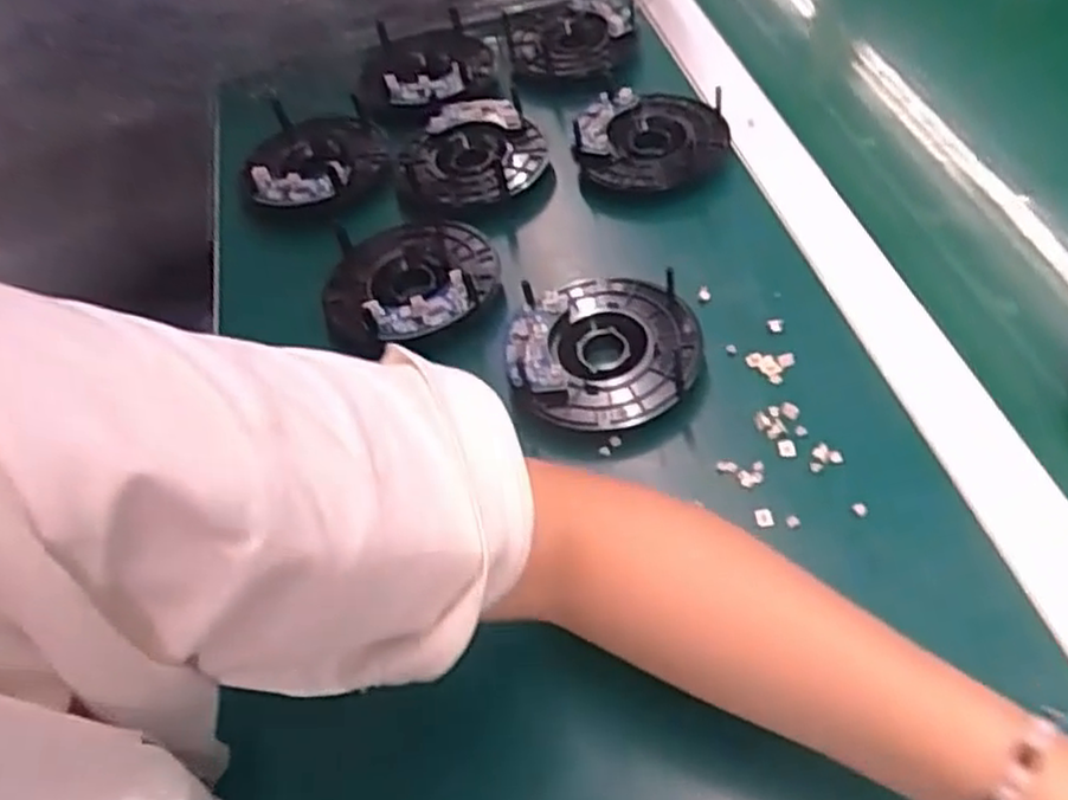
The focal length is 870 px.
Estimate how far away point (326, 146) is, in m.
0.582
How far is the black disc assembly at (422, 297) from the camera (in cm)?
50.9
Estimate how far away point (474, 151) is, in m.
0.563
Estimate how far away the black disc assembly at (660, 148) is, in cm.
56.5
